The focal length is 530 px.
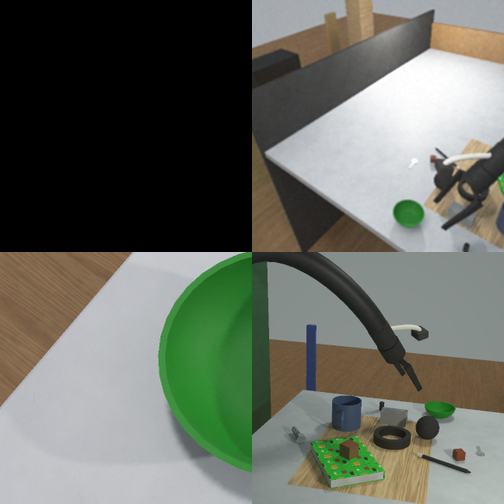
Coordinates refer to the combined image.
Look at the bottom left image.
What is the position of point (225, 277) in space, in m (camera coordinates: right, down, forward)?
(0.044, -0.045, 0.249)

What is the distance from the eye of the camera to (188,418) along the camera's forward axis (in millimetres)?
232

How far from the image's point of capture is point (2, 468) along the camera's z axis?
0.26m

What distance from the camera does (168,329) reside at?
23.8 cm

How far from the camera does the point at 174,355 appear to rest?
244 millimetres

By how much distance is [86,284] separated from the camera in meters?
1.23

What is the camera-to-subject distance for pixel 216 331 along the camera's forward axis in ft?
0.86

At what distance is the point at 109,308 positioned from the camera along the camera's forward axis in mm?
278

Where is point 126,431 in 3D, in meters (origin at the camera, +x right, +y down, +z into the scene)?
(0.000, 0.026, 0.259)

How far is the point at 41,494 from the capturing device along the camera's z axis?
0.834 ft

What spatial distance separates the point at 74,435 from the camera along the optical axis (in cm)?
26.1
